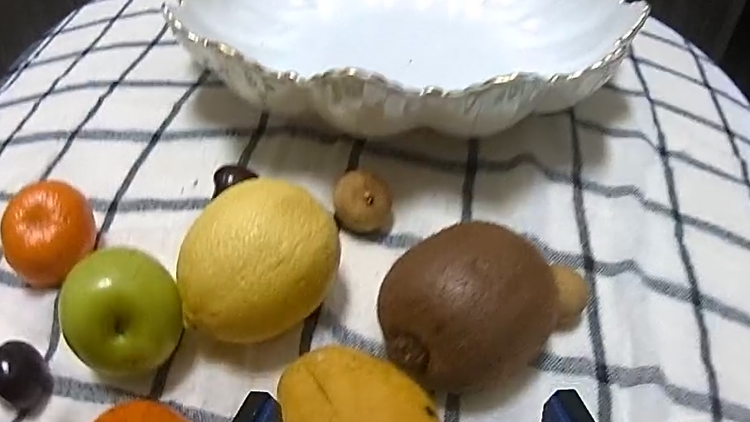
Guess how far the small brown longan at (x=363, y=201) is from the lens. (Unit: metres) approx. 0.211 metres
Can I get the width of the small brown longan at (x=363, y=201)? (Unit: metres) approx. 0.025 metres
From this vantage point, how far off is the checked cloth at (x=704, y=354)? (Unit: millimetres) approx. 195 millimetres
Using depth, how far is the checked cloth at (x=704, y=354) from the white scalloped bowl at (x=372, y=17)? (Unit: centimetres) approx. 29.6 centimetres
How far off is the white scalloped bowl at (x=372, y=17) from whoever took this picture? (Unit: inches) approx. 13.0 inches
